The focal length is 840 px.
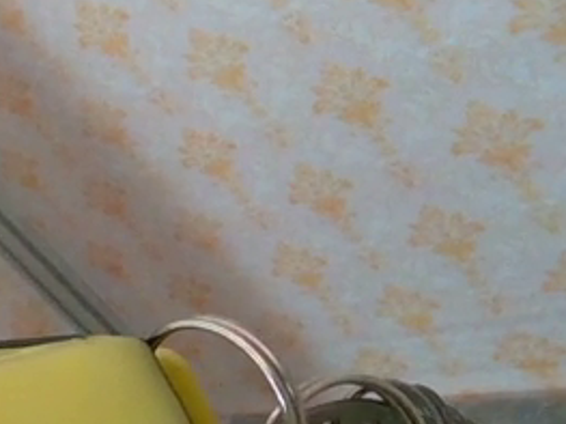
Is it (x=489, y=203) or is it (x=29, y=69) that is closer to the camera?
(x=489, y=203)

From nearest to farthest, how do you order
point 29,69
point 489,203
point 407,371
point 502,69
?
point 502,69 → point 489,203 → point 29,69 → point 407,371

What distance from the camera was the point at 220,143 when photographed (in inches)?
25.04

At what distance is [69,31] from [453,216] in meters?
0.307

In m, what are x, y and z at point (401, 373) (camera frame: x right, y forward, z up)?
(0.100, 0.738, -0.140)

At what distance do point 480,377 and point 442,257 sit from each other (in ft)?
0.437

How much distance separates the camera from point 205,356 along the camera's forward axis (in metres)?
0.863

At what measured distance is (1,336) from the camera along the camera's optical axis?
2.663ft

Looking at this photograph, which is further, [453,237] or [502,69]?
[453,237]

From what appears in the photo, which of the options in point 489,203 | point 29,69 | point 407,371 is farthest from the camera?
point 407,371

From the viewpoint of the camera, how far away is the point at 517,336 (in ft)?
2.115

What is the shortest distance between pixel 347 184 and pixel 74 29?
230mm

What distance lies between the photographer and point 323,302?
0.718m

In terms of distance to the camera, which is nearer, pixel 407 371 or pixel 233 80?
pixel 233 80

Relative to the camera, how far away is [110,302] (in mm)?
871

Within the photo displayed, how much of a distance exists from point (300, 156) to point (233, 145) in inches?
2.14

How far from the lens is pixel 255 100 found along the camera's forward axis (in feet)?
1.943

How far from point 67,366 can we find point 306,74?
488 mm

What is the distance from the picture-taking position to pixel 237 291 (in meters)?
0.758

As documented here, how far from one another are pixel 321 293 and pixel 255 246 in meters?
0.068

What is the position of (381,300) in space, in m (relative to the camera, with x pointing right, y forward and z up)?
(0.077, 0.682, -0.071)

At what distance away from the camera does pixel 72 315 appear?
86.1 cm

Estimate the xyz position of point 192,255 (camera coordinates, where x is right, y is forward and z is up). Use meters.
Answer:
(-0.082, 0.751, -0.039)
